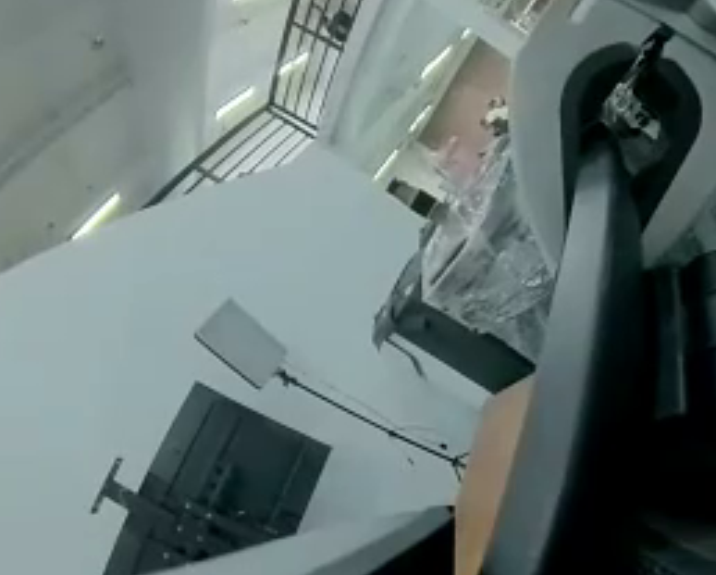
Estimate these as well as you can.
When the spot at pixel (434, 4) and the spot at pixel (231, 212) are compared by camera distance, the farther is the spot at pixel (434, 4).
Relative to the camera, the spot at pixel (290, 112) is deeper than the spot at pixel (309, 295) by 11 feet.
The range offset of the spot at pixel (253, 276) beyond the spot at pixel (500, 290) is 4 feet.
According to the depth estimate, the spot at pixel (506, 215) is 4 feet from the camera.
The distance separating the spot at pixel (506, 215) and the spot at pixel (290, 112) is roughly 17 feet.
